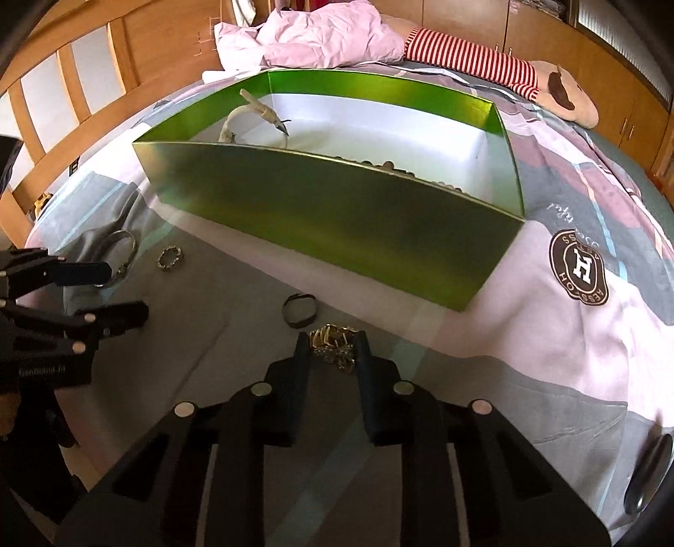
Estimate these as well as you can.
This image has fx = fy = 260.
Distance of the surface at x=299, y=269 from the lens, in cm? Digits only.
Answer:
15.6
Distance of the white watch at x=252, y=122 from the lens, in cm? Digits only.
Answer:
27.8
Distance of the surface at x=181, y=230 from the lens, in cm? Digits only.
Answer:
18.2
